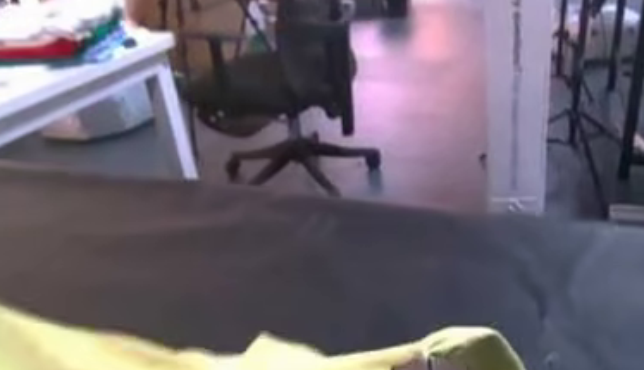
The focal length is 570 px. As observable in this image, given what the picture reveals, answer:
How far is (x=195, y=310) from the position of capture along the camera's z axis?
381 mm

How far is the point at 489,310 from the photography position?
0.336m

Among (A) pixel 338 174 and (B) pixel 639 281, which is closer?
(B) pixel 639 281

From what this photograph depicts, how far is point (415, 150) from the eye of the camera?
250.5cm

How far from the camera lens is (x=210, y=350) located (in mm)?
346

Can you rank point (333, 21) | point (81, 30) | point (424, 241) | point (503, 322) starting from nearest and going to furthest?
1. point (503, 322)
2. point (424, 241)
3. point (81, 30)
4. point (333, 21)

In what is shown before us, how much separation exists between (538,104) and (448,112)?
1.865 metres

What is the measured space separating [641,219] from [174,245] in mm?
1711

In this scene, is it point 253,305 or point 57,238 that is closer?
point 253,305

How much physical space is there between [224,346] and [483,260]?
180mm

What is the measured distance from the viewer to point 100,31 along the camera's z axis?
107.9 cm

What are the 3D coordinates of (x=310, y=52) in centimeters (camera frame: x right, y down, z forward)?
(-2.9, -43.2, 193.5)

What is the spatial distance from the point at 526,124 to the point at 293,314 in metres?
0.807

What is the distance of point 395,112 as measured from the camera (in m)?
2.927

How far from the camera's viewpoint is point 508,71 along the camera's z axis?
3.289ft

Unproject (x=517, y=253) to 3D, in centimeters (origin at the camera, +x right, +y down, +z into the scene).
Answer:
(13.8, 4.8, 38.3)

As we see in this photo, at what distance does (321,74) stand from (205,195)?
1.494 metres

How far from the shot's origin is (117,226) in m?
0.499

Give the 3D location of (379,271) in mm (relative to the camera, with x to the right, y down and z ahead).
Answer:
(41, 60, 390)

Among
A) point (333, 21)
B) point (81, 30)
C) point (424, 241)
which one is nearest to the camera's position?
point (424, 241)

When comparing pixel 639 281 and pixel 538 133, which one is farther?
pixel 538 133

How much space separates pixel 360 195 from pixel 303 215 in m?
1.751

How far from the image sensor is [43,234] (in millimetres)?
502
